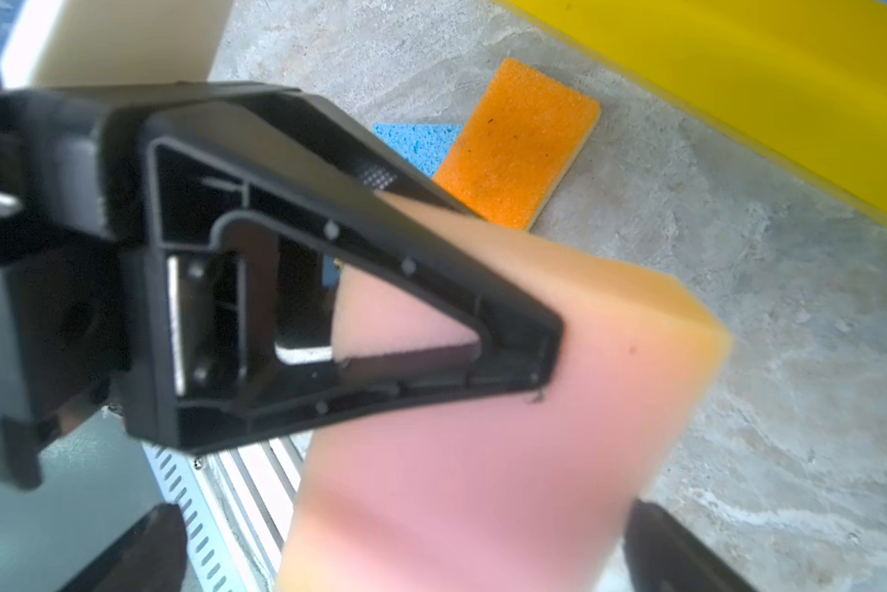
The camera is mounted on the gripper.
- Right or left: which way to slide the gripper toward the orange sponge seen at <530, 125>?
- right
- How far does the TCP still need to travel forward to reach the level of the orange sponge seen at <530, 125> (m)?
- 0.235 m
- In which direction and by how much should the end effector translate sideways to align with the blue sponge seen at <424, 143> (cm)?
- right 1.7 cm
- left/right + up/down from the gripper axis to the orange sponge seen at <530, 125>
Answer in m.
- right 0.082 m, then up 0.028 m
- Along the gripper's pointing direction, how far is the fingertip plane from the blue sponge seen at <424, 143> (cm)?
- 27.5 cm
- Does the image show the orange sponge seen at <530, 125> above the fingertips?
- yes
